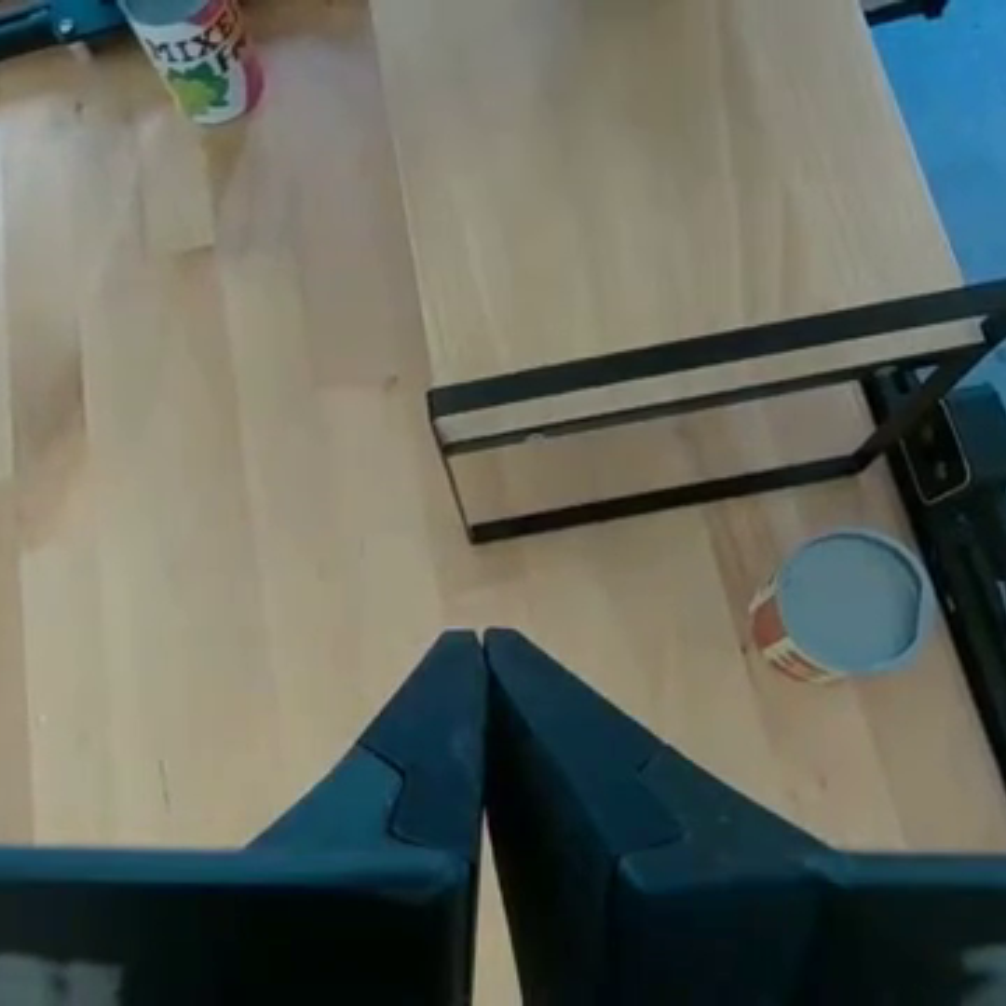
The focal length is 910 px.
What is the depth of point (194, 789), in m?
0.471
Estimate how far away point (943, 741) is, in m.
0.420
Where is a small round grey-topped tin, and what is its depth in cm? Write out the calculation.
Position in the image: (842, 610)
Endpoints: (832, 530), (848, 675)
Size in the image = sqrt((848 - 832)^2 + (675 - 530)^2) = 146 px
Physical size ≈ 6.3 cm
Distance = focal length * physical size / size in the image = 910 * 6.3 / 146 = 39.3 cm
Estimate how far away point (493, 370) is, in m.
0.349
